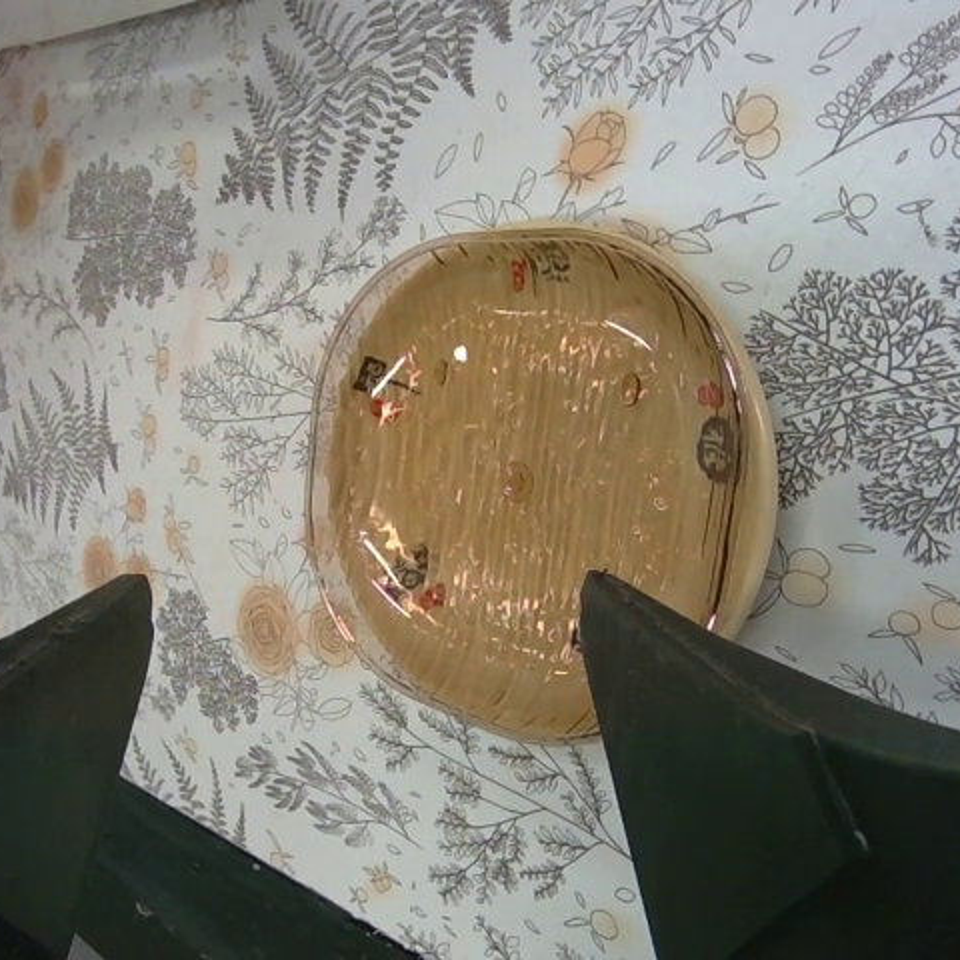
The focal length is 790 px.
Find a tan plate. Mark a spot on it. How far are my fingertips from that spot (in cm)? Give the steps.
Where the fingertips would meet: pixel (365, 590), depth ~ 14.9 cm
Tan plate: pixel (543, 415), depth ~ 23.7 cm
Ahead = object depth - fingertip depth = 23.7 - 14.9 = 8.8 cm
Right of the fingertips ~ 5.3 cm
Down from the fingertips ~ -4.1 cm
Straight-line distance = sqrt(ahead**2 + right**2 + down**2) = sqrt(8.8**2 + 5.3**2 + (-4.1)**2) = 11.1 cm
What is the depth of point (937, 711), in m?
0.179
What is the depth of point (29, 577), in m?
0.510
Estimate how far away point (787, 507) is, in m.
0.198
